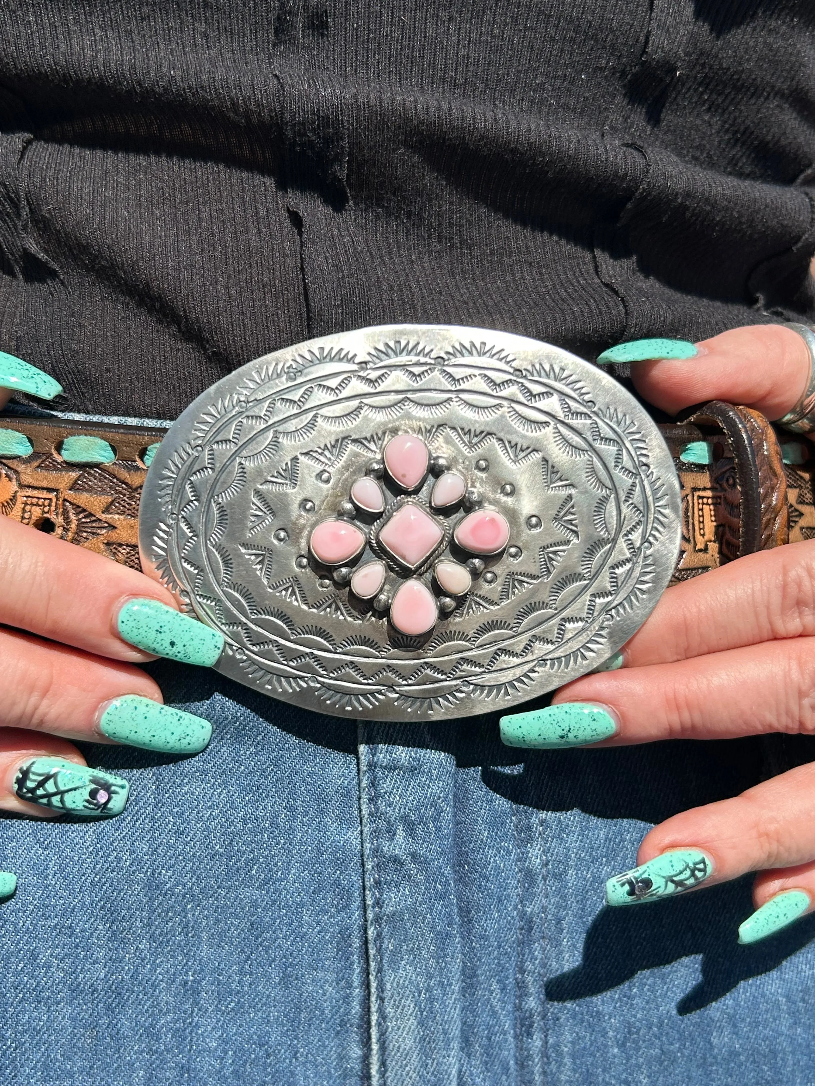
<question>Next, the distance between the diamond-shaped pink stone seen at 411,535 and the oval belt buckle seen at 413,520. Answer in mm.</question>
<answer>3 millimetres</answer>
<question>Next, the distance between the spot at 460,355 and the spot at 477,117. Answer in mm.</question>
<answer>44 millimetres</answer>
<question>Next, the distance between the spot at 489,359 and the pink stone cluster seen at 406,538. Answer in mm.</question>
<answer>34 millimetres</answer>
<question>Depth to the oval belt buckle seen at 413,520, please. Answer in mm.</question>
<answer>163 millimetres</answer>
